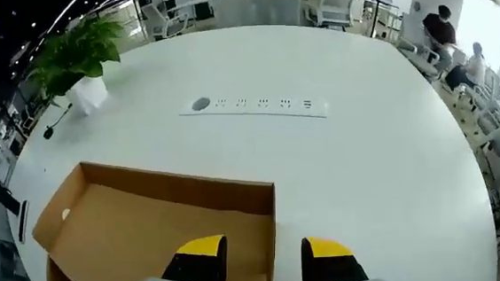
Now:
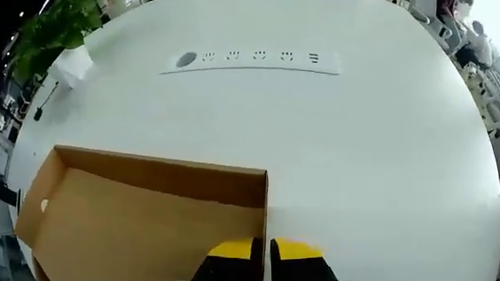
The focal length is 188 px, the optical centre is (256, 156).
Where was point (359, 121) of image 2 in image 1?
[345, 155]
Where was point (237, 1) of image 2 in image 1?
[240, 48]
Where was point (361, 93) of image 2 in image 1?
[347, 131]
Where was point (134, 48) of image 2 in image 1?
[148, 86]
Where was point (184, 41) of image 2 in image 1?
[195, 84]
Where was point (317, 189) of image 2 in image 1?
[313, 209]
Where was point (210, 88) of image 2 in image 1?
[223, 130]
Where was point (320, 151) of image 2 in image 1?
[314, 180]
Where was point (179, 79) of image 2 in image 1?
[194, 120]
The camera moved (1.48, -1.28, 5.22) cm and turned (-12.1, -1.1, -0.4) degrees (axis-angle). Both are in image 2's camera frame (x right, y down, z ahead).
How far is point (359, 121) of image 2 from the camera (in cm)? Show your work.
Match in image 1: (345, 155)
Lens distortion: too large to triangulate
Depth by eye: about 20.3 cm
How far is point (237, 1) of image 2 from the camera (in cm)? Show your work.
Match in image 1: (240, 48)
Lens distortion: too large to triangulate
Depth by eye: about 37.5 cm
